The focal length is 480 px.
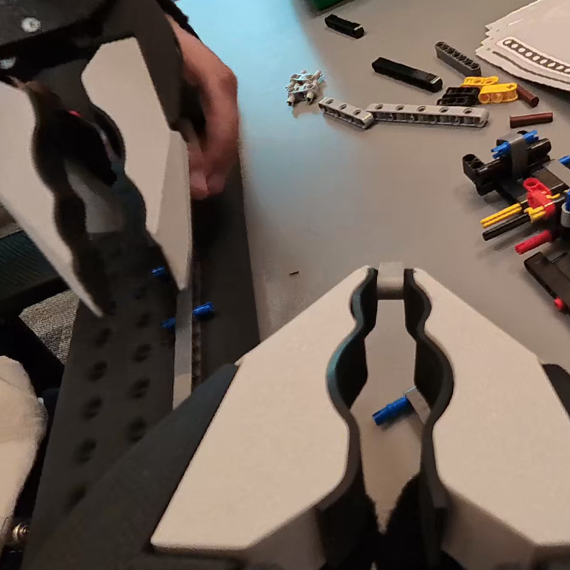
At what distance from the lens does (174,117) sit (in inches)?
8.52

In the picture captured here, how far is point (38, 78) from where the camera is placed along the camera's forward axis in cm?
24.3

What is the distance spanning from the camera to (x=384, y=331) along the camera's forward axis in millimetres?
212

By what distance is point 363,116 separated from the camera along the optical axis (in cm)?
32.1

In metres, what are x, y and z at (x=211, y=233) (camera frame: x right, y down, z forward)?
(-0.034, -0.027, 0.290)

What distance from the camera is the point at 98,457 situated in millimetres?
213

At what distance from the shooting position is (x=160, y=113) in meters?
0.218

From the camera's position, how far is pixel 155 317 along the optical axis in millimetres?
258

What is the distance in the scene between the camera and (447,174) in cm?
26.0

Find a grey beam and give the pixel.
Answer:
(390,279)
